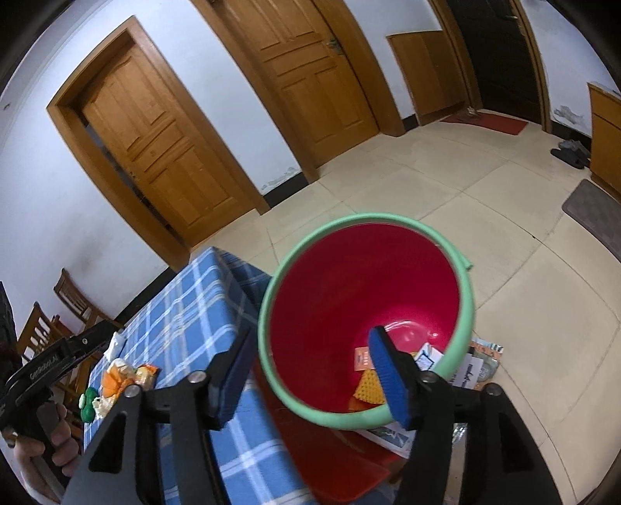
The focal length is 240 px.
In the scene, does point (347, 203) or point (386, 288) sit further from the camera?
point (347, 203)

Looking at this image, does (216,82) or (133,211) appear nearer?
(216,82)

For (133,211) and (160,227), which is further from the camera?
(160,227)

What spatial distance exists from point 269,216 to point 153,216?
3.466 ft

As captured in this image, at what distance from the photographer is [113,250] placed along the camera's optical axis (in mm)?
1499

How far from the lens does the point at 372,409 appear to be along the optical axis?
0.155m

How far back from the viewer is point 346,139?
6.100 ft

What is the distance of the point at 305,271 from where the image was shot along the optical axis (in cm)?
33.3

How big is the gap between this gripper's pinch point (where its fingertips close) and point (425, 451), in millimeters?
91

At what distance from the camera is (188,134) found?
142.6cm

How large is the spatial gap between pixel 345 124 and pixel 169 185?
5.231 feet

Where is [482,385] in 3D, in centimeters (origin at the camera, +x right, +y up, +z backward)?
(28.9, -19.4, -29.2)

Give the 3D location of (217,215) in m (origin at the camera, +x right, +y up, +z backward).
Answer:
(-0.817, 0.473, -1.927)

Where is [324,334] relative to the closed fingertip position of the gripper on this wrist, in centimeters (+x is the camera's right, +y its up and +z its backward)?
(2.0, -7.0, -25.6)

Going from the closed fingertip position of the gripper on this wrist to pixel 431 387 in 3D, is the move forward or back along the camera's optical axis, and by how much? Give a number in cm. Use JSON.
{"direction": "back", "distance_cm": 6.2}

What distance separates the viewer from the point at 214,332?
10.52 inches

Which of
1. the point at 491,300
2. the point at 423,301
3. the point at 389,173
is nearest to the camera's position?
the point at 423,301

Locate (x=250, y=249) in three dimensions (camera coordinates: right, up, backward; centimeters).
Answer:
(-39.8, 13.2, -152.3)

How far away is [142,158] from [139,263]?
90.4 cm

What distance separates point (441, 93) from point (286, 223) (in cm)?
189.4

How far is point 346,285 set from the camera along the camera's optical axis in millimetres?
373

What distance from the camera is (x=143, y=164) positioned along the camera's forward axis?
1.480 meters

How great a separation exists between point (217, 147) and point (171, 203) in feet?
2.432

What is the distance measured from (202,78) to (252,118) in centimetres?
47.6

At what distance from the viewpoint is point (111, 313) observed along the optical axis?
1.784 meters

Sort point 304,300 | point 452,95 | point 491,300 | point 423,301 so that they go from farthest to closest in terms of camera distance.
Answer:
point 452,95 > point 491,300 > point 423,301 > point 304,300

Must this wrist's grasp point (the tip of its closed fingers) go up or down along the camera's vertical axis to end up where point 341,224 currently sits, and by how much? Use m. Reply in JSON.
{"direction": "up", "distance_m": 0.096}
